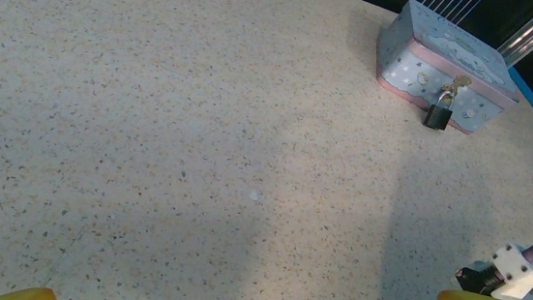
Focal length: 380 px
Which vertical edge of the picture, left or right, is furthest from the padlock?
left
Would turning the camera left reduce the error in centring the padlock?
no
